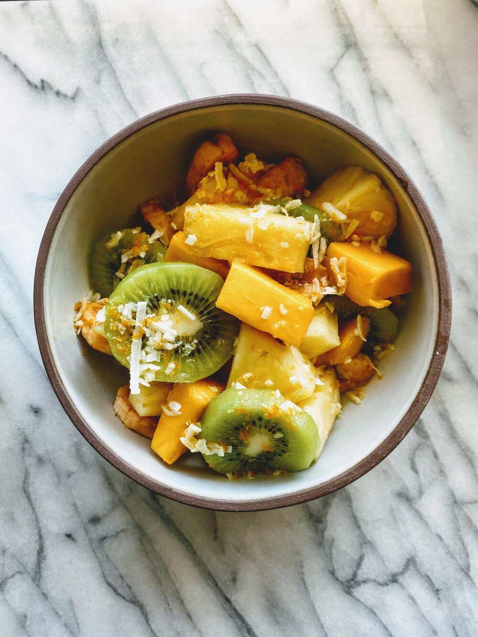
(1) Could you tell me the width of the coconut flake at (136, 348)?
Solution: 0.003 metres.
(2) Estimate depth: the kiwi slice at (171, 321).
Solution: 0.303 metres.
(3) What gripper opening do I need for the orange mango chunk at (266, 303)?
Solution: 0.018 metres.
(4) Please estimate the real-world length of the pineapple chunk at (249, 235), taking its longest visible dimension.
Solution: 0.045 metres.
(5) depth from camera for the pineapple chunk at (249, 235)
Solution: 0.296 metres.
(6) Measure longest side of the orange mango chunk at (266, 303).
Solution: 0.033 metres.
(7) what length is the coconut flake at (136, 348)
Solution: 0.033 metres.
